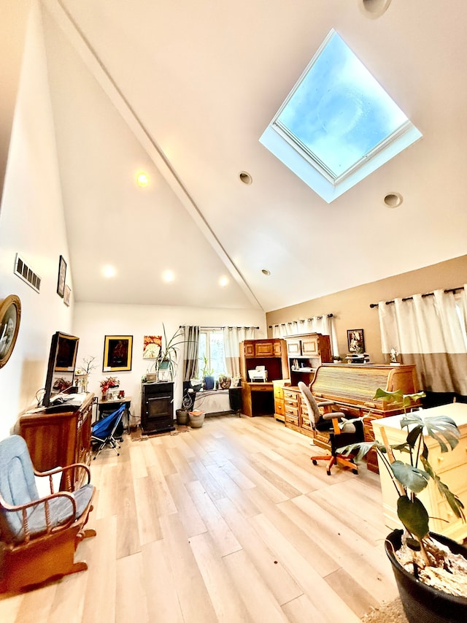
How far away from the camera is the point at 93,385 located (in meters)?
5.05

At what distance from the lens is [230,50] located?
7.01ft

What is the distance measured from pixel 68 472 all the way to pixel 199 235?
4.15m

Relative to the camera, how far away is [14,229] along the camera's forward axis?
6.45ft

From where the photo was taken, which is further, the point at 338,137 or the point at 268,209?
the point at 268,209

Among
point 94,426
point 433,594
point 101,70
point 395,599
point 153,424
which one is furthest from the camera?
point 153,424

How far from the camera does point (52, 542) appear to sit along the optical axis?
1.64 meters

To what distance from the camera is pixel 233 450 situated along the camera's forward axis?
12.4 ft

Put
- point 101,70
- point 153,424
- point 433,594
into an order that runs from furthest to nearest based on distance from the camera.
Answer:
point 153,424 > point 101,70 > point 433,594

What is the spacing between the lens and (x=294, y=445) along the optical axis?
3.89 meters

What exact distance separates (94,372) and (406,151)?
606 cm

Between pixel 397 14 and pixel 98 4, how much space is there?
2.38 meters

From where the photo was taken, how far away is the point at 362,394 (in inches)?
132

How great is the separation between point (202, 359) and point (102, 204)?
3.90m

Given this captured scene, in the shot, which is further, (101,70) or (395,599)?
(101,70)

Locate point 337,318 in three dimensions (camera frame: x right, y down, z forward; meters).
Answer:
(1.98, 0.13, 4.61)

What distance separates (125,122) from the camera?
127 inches

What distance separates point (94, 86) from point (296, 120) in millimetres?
2397

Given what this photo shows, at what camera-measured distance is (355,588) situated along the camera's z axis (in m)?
1.51

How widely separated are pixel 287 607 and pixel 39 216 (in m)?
3.82

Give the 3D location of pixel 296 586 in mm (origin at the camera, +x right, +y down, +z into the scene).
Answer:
(403, 1751, 1543)

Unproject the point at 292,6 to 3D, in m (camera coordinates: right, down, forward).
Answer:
(0.43, -2.26, 1.79)

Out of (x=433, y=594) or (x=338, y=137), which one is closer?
(x=433, y=594)
